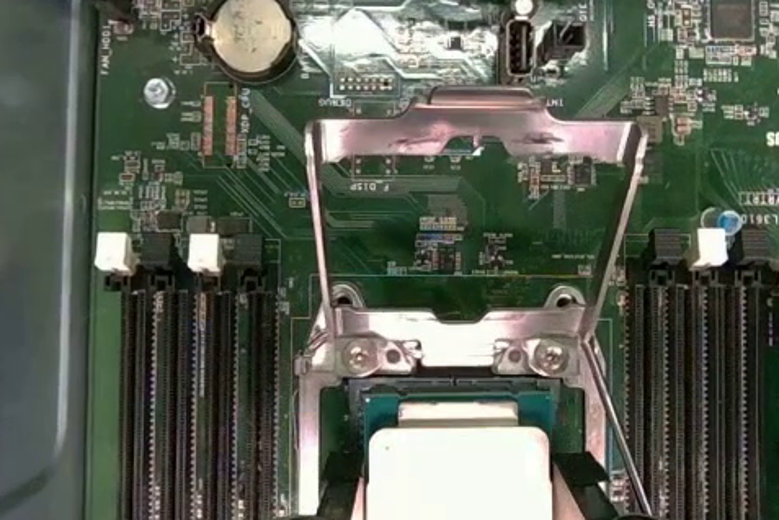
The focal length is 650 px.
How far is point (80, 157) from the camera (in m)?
0.158
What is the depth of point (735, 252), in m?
0.150
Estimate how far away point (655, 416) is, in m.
0.160
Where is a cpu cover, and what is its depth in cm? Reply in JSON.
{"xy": [389, 134], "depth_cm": 11.5}
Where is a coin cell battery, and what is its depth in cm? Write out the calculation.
Position in the image: (253, 38)
Endpoints: (217, 2), (285, 70)
Size in the image = sqrt((285 - 217)**2 + (70 - 2)**2) = 96 px
Actual size ~ 2.4 cm
Distance from the camera = focal length * actual size / size in the image = 650 * 2.4 / 96 = 16.2 cm
